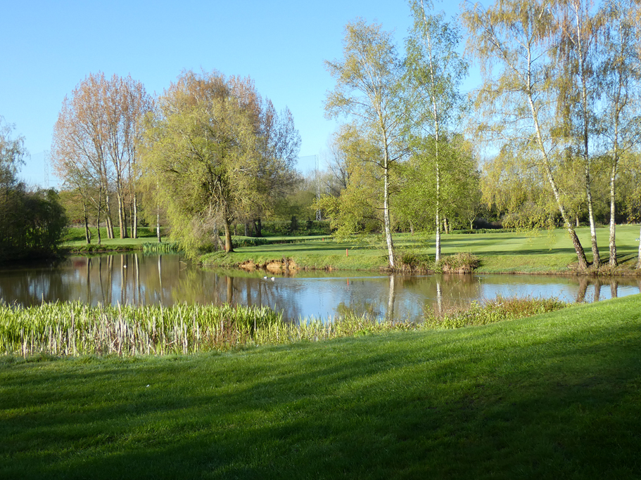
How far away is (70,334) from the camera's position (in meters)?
12.6

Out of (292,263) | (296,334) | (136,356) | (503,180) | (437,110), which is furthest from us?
(292,263)

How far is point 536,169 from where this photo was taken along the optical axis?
25.3 m

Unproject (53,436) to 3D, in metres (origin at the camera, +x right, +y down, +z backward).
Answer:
(-2.80, 2.07, -5.53)

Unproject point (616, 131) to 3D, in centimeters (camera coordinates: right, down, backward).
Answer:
(1399, -516, -2445)

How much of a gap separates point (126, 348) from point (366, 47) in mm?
23476

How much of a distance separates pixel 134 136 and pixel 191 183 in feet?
77.7

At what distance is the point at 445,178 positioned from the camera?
28963 millimetres

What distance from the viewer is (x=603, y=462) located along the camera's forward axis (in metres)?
4.17

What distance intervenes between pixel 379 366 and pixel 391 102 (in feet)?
80.4

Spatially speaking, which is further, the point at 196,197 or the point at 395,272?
the point at 196,197

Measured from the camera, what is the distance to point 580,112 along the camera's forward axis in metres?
25.1

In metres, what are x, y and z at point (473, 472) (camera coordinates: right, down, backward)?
(1.27, 1.92, -4.28)

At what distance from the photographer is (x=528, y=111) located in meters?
25.4

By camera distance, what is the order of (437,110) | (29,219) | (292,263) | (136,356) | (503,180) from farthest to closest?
(29,219)
(292,263)
(437,110)
(503,180)
(136,356)

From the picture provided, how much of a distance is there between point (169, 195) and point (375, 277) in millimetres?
17008

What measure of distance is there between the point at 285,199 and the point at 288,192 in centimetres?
121

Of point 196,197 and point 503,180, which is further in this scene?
point 196,197

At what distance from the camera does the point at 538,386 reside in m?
5.76

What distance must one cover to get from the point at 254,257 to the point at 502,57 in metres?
21.2

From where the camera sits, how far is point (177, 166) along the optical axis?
37.8 metres

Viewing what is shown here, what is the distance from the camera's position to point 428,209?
29368 mm

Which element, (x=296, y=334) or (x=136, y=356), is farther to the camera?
(x=296, y=334)
